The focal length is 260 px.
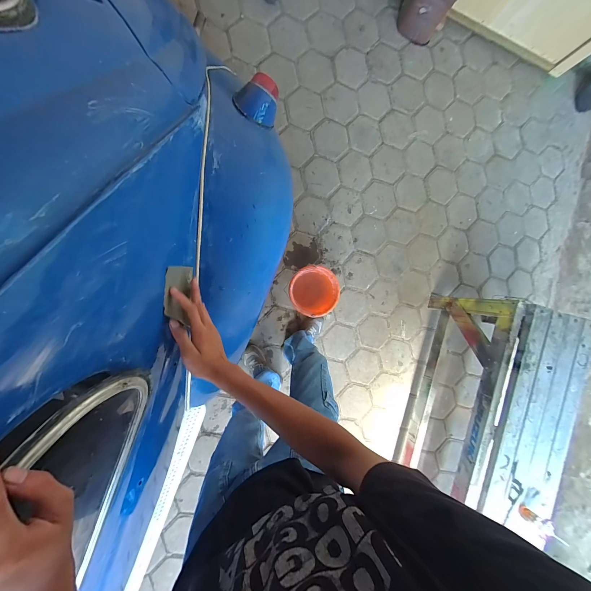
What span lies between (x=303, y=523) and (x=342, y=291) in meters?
1.18

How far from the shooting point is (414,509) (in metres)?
0.23

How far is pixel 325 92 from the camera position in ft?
4.26

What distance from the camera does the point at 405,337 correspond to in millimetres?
1471

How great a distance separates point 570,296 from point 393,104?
1.56 metres

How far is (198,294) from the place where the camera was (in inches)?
18.29

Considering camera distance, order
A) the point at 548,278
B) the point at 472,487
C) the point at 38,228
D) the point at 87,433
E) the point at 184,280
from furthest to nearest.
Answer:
the point at 548,278 > the point at 472,487 > the point at 184,280 > the point at 87,433 > the point at 38,228

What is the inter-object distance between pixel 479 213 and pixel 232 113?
1502 mm

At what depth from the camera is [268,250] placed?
58.5cm

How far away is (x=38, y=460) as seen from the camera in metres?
0.23

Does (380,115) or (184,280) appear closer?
(184,280)

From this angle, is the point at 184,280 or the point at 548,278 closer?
the point at 184,280

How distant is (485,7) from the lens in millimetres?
1268

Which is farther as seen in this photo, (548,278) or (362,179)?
(548,278)

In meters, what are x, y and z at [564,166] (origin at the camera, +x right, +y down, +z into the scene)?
(1.589, -0.765, 1.513)

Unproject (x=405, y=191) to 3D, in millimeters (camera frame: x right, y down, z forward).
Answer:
(610, -580, 1420)

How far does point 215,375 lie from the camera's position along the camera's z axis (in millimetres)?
426

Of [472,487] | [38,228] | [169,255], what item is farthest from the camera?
[472,487]

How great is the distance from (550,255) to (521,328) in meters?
0.94

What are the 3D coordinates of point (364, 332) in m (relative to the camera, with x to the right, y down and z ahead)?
(0.388, 0.211, 1.444)

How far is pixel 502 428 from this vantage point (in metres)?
0.97

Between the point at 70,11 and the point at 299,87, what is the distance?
1.22 meters

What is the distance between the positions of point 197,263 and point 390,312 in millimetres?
1211
